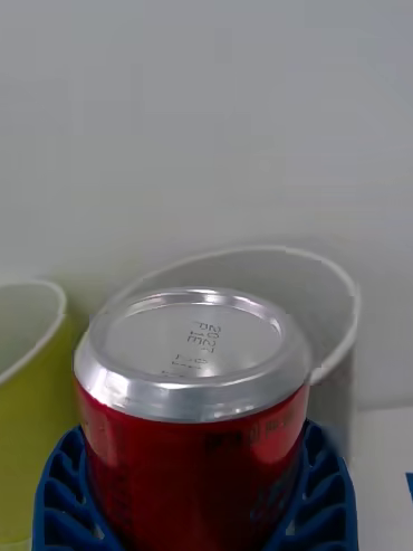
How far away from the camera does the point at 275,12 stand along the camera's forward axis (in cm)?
33.0

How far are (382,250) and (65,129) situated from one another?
0.306 metres

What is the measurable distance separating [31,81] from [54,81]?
0.020 m

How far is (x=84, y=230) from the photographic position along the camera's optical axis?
0.428 meters

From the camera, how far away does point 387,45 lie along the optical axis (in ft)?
1.067

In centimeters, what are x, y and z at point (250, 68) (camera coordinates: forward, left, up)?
(34.6, -3.5, 16.3)

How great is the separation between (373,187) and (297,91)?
0.338 ft

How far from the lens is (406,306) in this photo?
1.428 ft

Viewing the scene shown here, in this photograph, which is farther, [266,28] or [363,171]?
[363,171]

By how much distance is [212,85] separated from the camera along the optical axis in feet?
1.163

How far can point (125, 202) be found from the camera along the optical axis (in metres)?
0.408

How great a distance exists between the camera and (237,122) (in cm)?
36.1

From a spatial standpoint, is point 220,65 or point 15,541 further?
point 15,541

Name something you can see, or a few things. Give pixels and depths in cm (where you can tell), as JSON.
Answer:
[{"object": "red can", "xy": [197, 436]}, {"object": "gray bin", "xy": [335, 296], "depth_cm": 37.3}]

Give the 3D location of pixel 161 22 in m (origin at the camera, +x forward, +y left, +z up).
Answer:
(0.344, 0.036, 0.199)

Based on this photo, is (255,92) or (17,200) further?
(17,200)

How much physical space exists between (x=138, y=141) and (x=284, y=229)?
5.97 inches

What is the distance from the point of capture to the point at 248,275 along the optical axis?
41.8cm
